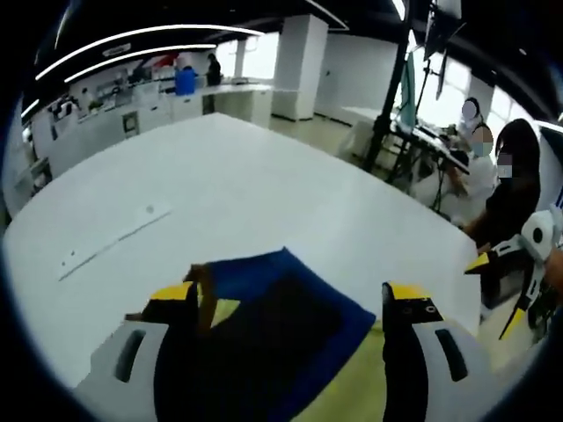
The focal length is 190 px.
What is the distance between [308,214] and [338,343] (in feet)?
0.690

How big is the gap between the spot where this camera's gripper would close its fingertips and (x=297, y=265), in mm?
107

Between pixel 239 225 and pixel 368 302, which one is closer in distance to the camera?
pixel 368 302

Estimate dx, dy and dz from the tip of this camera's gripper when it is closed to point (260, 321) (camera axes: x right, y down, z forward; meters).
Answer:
(-0.027, 0.068, 0.044)

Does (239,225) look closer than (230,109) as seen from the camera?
Yes

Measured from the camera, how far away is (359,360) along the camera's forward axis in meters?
0.140

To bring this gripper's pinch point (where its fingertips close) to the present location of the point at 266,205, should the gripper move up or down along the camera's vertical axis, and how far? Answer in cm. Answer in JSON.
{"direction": "up", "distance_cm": 5.5}

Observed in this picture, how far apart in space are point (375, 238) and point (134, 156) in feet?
2.195

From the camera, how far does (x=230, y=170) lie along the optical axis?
398mm

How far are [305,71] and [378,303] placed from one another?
4021mm

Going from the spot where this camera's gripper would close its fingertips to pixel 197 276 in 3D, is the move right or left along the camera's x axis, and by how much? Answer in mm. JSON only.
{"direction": "left", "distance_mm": 105}

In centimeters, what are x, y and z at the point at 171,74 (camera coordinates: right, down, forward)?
(-335.9, -384.3, 353.6)

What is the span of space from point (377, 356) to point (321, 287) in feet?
0.378

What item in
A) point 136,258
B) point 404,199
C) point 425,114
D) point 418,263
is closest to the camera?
point 136,258

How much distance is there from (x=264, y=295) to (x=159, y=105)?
2.216 metres

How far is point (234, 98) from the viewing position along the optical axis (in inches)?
100.13

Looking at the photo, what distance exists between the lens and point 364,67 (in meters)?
3.049

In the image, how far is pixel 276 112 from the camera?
367.5 cm

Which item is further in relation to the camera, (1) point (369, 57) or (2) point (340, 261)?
(1) point (369, 57)

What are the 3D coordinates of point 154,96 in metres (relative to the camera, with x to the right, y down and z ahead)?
(-1.440, -1.196, 1.341)

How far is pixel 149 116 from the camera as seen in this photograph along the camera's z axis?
1374 mm

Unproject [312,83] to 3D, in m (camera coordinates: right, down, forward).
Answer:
(0.517, -2.679, 3.350)

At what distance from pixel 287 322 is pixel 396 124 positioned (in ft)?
2.159

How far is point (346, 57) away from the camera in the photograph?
314.6 centimetres

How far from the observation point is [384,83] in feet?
9.889

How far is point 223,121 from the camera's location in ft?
2.263

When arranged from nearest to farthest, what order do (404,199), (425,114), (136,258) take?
(136,258)
(404,199)
(425,114)
